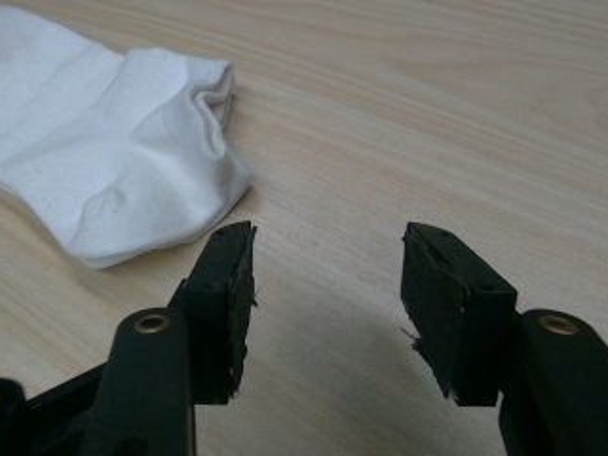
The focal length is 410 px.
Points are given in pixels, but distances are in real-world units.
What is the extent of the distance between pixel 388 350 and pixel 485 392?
45 millimetres

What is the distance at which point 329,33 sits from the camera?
0.195m

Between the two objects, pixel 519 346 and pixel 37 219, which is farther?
pixel 37 219

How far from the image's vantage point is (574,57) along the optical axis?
174 millimetres

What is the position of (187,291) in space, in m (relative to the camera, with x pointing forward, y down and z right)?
(0.070, 0.011, -0.020)

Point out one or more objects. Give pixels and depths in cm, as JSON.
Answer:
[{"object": "sock", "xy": [71, 133], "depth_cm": 16.0}]

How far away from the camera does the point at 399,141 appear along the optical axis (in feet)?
0.514

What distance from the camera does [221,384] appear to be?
0.240 feet

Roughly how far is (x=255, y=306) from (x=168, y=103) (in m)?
0.084

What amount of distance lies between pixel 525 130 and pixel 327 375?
116 mm

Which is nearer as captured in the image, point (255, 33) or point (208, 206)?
point (208, 206)

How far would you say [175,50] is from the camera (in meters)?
0.197

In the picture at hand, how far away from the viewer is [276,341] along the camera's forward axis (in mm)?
120

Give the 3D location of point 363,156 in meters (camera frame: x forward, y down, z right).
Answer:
(0.154, -0.026, 0.022)

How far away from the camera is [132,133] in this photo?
152 millimetres

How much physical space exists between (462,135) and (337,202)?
0.056m

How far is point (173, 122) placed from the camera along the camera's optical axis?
14.6cm

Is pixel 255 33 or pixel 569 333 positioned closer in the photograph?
pixel 569 333
